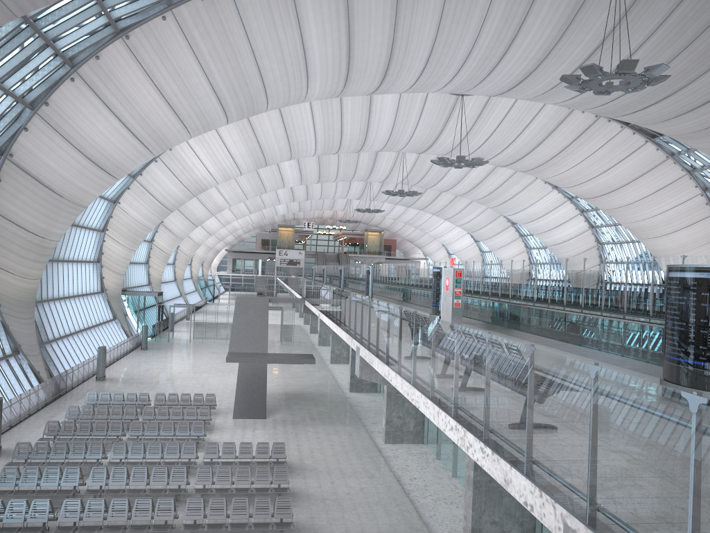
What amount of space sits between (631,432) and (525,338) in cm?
1272

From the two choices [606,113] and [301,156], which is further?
[301,156]

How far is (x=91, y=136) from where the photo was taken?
26.4 meters

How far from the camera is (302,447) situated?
74.5 feet

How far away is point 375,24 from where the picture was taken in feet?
87.0

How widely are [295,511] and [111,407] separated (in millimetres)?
12768

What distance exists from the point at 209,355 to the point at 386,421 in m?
23.7

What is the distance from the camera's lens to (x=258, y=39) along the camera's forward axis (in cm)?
2576

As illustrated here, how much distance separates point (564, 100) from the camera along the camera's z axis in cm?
3547

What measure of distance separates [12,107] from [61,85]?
1.95 metres

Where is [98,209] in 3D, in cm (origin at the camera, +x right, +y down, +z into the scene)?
(-1694, -377, 4054)

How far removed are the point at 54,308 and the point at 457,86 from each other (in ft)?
84.6

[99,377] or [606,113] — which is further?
[606,113]

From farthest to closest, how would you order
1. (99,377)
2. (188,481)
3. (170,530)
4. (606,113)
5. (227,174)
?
(227,174), (606,113), (99,377), (188,481), (170,530)

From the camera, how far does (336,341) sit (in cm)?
4379

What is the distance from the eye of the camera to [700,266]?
804 centimetres

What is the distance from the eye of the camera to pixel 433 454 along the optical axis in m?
22.9

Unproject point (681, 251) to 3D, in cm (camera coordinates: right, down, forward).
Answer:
(2792, -128, 5263)

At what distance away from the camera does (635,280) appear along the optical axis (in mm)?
14057

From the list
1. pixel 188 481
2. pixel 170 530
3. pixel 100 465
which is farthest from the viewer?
pixel 100 465

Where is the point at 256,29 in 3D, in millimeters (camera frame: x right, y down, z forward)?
(-4060, -9729, 25264)

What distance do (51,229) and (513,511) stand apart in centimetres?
2415

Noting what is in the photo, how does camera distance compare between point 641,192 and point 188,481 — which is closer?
point 188,481
